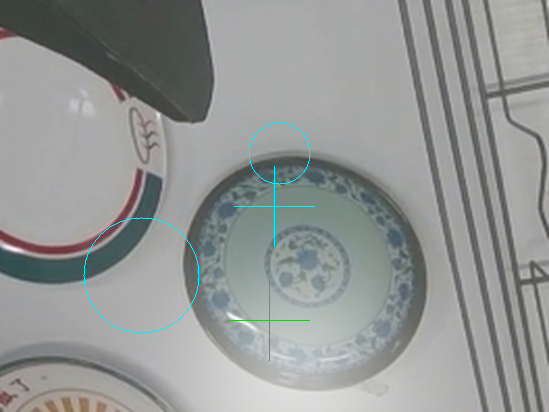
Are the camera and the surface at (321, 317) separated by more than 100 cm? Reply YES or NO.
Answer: NO.
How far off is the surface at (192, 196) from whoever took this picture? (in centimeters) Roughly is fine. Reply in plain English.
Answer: Seen from the camera, the surface at (192, 196) lies at a depth of 52 cm.
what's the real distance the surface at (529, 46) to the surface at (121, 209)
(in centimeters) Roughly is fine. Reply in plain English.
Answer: A straight line from the surface at (529, 46) to the surface at (121, 209) would be 27 cm long.
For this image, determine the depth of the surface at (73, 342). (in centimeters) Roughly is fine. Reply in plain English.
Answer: The range from the camera to the surface at (73, 342) is 58 cm.
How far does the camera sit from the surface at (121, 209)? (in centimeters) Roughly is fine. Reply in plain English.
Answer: From the lens, the surface at (121, 209) is about 53 cm away.
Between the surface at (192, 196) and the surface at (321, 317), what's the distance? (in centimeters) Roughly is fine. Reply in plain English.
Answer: Measured in 3D, the distance from the surface at (192, 196) to the surface at (321, 317) is 11 cm.
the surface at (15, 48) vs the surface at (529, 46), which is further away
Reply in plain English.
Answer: For the surface at (15, 48) versus the surface at (529, 46), the deeper object is the surface at (15, 48).
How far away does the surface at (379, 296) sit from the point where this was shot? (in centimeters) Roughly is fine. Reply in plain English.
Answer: The scene depth at the surface at (379, 296) is 50 cm.
